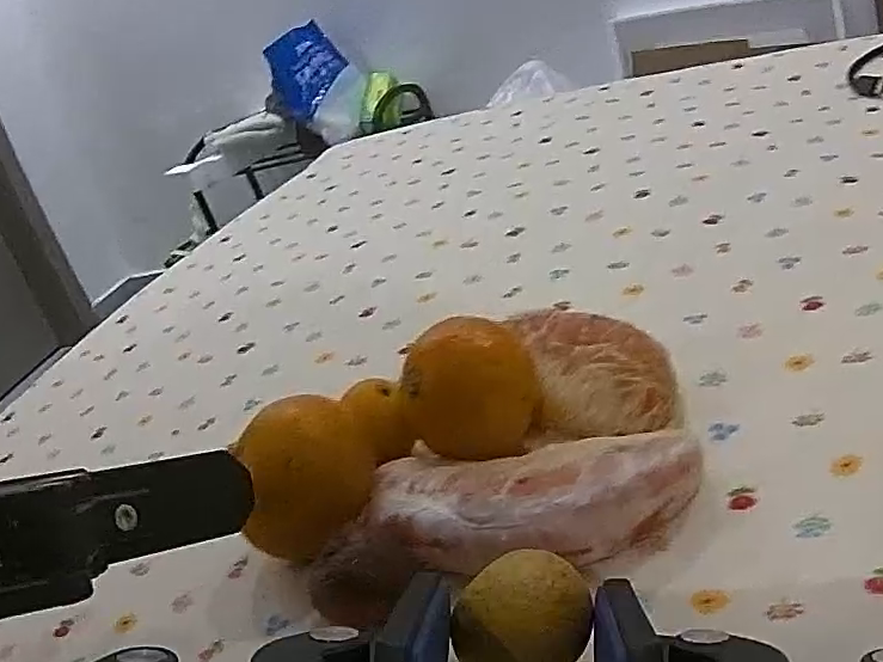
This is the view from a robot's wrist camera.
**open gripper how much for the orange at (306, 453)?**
~4.0 cm

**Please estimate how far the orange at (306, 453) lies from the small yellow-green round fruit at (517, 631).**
~10.8 cm

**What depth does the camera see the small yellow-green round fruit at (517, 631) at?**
~12.9 cm

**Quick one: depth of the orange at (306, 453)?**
~22.0 cm

